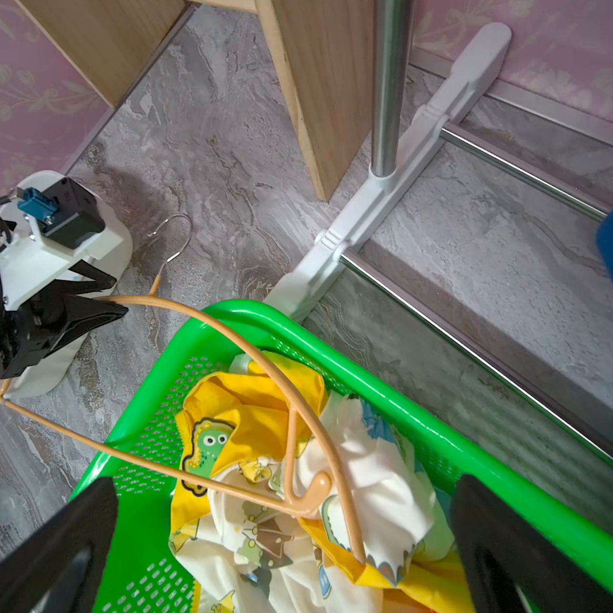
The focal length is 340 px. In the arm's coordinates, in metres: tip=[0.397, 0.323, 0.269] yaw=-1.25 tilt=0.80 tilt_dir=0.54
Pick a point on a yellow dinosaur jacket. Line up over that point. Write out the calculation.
Yellow dinosaur jacket: pixel (266, 510)
Spot straight below the gripper: (324, 457)
Gap right in the image ~ -0.052 m
Gap up in the image ~ -0.041 m
Image right, in the arm's axes = (cos(yaw), sin(yaw)) = (cos(-1.25), sin(-1.25)) = (0.315, -0.949)
Image up, in the arm's axes = (-sin(yaw), cos(yaw)) = (0.949, 0.315)
Move = gap right * image right + gap up * image up = -0.052 * (0.315, -0.949) + (-0.041) * (0.949, 0.315) = (-0.055, 0.036) m
New position = tip + move = (0.397, 0.323) + (-0.055, 0.036) = (0.342, 0.359) m
Distance to move = sqrt((-0.055)**2 + 0.036**2) = 0.066 m
Already lined up (within 0.02 m)? 0.066 >= 0.02, so no
